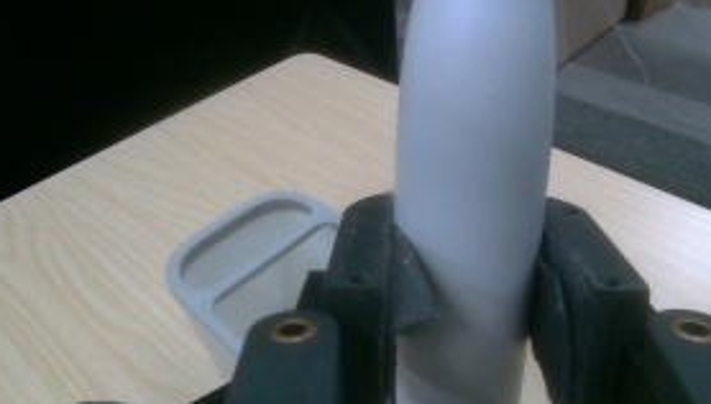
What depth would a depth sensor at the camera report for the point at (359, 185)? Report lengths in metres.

0.451

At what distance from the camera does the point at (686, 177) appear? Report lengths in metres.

1.438

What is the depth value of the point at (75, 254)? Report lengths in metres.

0.429

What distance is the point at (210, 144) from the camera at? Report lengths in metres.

0.518

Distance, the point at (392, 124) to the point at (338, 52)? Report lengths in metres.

0.940

